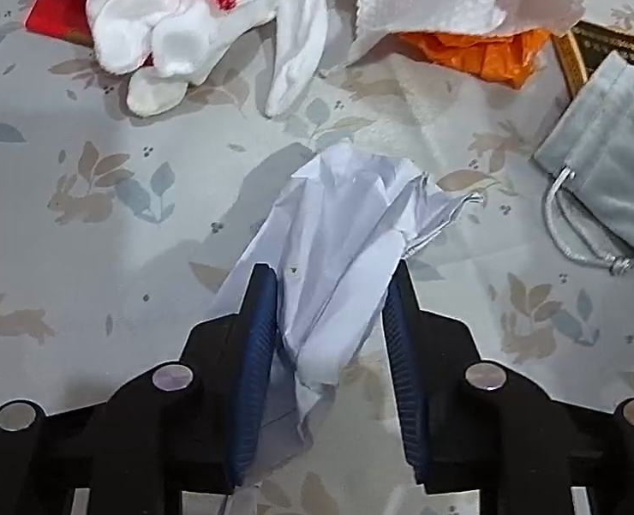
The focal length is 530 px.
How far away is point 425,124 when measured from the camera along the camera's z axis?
0.666ft

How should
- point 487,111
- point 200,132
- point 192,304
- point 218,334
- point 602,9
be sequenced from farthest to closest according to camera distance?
point 602,9 → point 487,111 → point 200,132 → point 192,304 → point 218,334

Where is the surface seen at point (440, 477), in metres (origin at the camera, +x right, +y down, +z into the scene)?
(0.018, 0.034, 0.073)

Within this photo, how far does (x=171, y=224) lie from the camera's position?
0.172m

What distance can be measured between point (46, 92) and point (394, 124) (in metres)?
0.141

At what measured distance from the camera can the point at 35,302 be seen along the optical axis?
0.154 metres

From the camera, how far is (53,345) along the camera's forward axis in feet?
0.495

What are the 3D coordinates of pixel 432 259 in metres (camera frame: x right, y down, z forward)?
(0.040, 0.001, 0.182)

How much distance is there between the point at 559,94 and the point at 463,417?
0.653 ft

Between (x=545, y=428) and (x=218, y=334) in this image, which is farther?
(x=218, y=334)

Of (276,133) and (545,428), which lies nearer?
(545,428)

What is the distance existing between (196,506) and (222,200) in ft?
0.330

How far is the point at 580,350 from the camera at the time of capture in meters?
0.176

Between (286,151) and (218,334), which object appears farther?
(286,151)

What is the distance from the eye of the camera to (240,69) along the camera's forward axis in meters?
0.201

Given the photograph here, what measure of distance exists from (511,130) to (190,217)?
0.136 metres

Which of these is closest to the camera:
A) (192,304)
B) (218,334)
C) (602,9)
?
(218,334)

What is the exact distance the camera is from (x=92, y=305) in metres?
0.157

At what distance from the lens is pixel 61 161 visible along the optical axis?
0.174 metres

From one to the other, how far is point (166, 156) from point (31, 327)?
3.04 inches

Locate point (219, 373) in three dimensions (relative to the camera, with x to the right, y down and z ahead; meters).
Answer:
(-0.016, 0.020, 0.086)

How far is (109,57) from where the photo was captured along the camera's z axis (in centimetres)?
15.3

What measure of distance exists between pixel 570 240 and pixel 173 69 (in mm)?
162
